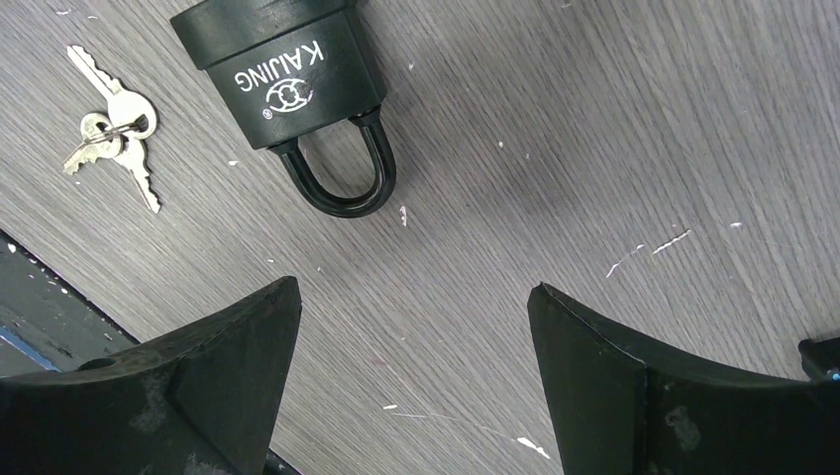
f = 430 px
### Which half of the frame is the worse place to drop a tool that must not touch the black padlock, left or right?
left

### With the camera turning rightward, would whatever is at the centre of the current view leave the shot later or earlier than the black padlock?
later

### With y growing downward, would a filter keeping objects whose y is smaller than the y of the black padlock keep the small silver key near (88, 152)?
no

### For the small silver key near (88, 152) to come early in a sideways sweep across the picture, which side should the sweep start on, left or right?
left

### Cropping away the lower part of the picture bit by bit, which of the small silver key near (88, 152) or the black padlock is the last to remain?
the black padlock

